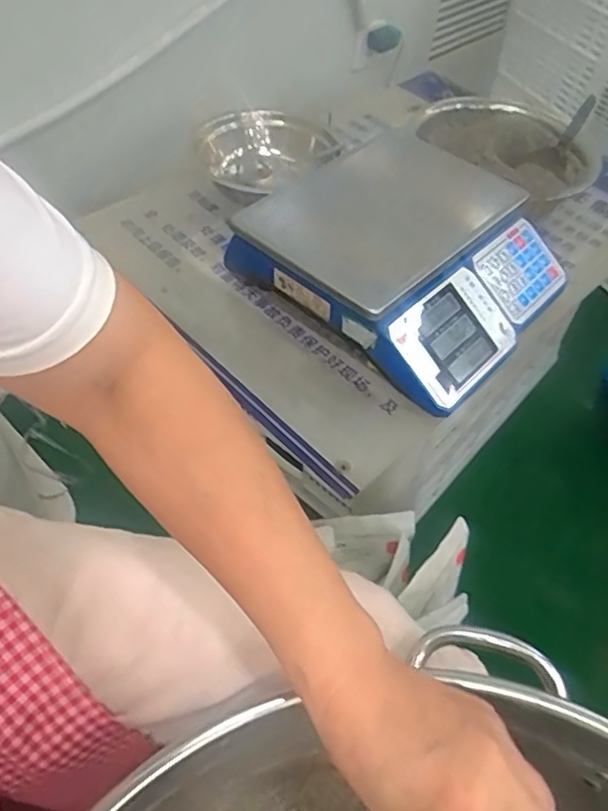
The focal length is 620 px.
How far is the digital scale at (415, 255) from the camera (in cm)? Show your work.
Opposite edges: (278, 187), (511, 353)
Real size ≈ 34.5 cm
Size in the image = √((511 − 278)² + (353 − 187)²) = 286 px
Depth = focal length × real size / size in the image = 620 × 34.5 / 286 = 74.8 cm
